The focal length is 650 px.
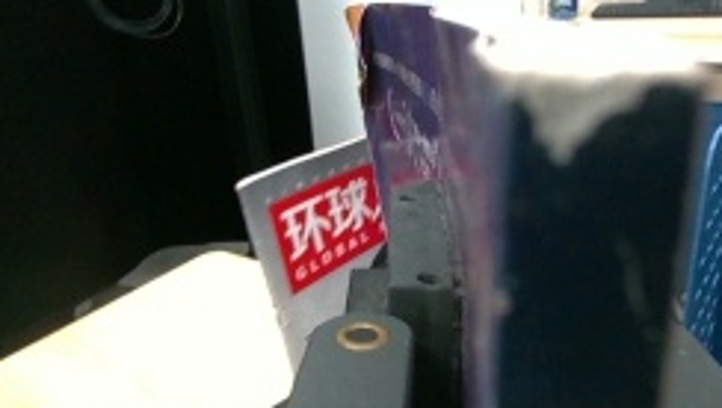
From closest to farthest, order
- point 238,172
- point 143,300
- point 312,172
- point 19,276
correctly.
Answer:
point 312,172 < point 143,300 < point 19,276 < point 238,172

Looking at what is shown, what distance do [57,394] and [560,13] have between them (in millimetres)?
1460

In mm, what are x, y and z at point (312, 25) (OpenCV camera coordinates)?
(-146, -552, 1984)

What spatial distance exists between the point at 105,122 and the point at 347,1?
752 mm

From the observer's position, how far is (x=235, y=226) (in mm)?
2070

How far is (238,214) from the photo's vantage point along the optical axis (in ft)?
6.837

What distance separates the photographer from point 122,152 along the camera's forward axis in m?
1.815

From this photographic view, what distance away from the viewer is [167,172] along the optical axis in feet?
6.329

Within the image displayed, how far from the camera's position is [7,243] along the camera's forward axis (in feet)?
5.353

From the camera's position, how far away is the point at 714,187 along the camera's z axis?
0.334 m

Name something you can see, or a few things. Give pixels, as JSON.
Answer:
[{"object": "magazine", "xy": [427, 116]}]

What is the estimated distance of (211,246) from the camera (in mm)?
2065

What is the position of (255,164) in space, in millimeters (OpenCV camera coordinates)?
(-302, -118, 1904)

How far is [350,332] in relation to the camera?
73 millimetres

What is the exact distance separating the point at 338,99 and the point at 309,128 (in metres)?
0.232

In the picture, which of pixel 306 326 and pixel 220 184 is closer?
pixel 306 326

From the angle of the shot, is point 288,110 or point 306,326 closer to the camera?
point 306,326

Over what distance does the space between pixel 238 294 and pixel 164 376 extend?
0.520 feet
